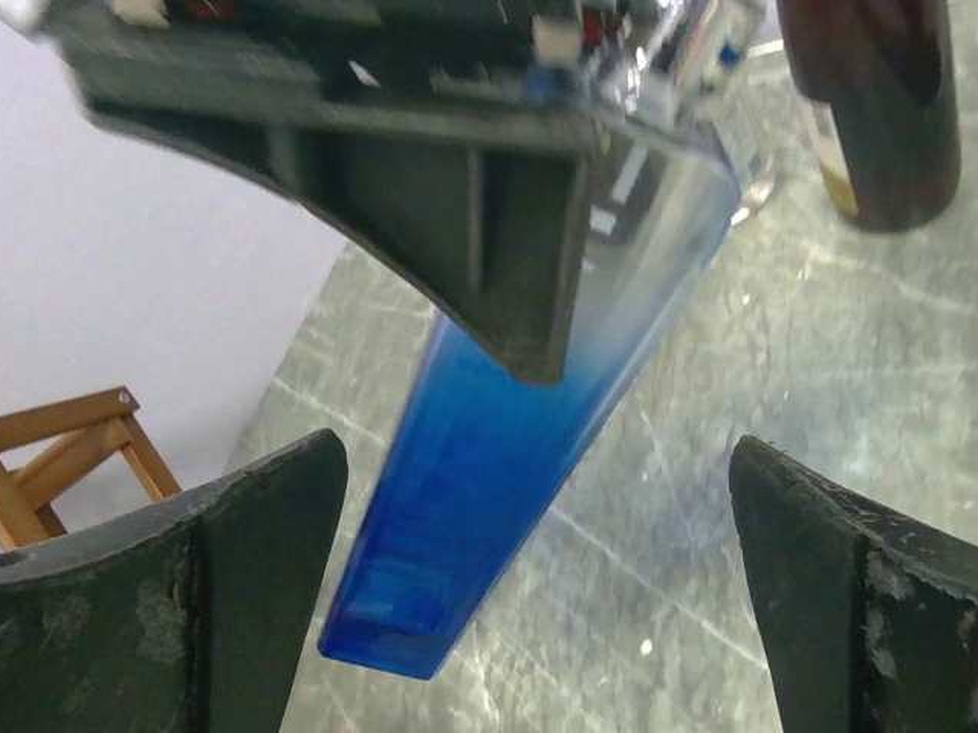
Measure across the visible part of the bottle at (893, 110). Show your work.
Physical span: about 7.5 cm
Edges: (805, 119), (955, 104)
Span in the image = sqrt((955 - 805)^2 + (119 - 104)^2) = 151 px
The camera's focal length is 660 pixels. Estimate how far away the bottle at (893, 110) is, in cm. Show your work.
Distance = focal length * physical span / span in the image = 660 * 7.5 / 151 = 32.8 cm
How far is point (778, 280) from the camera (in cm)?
42.6
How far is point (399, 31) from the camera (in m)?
0.134
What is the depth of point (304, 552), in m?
0.123
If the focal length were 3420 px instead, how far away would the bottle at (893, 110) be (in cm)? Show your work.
Distance = focal length * physical span / span in the image = 3420 * 7.5 / 151 = 169.9 cm
